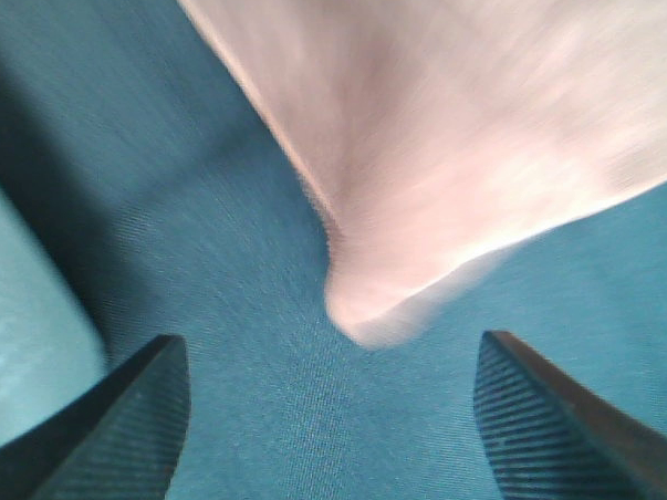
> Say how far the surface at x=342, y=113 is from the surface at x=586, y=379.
Around 209 mm.
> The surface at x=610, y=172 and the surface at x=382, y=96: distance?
Close to 126 mm.
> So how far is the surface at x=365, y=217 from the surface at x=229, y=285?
Somewhere around 84 mm.
